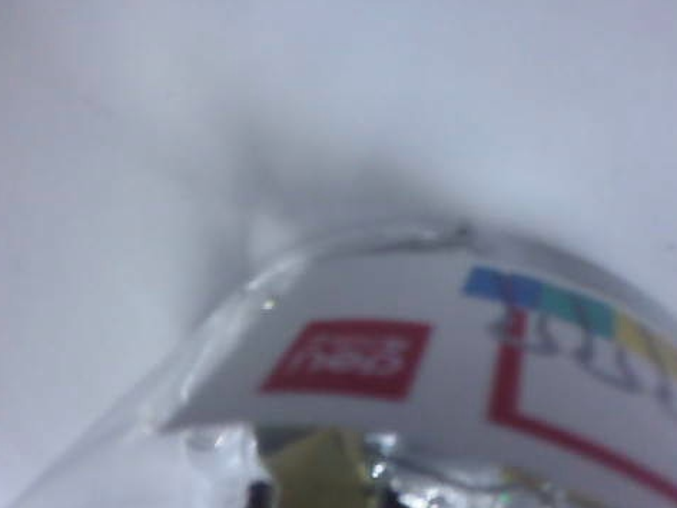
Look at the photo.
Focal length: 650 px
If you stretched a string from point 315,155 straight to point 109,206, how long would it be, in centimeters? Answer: 3.5 cm
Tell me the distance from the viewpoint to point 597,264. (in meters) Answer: 0.079 m
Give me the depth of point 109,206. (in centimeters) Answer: 10.1 cm
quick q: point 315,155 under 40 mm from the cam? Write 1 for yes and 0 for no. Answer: 0
